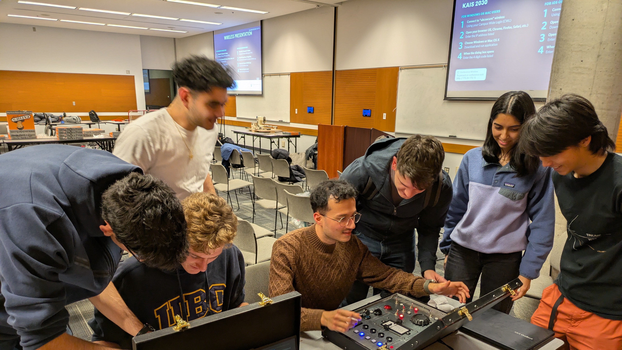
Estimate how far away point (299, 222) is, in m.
3.439
